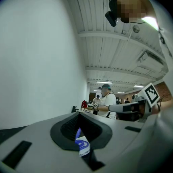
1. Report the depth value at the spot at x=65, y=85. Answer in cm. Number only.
78.2
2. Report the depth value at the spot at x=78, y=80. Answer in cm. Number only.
163.5
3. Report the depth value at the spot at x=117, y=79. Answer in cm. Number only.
394.0
